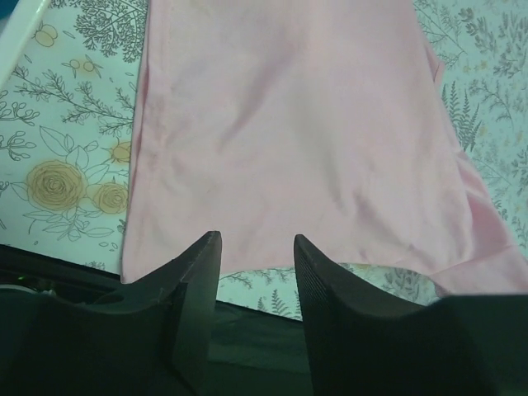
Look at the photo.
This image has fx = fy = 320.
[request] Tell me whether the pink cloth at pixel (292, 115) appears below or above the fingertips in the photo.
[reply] above
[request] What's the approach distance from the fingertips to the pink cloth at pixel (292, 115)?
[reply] 7.6 inches
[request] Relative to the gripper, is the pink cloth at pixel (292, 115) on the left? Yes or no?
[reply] no
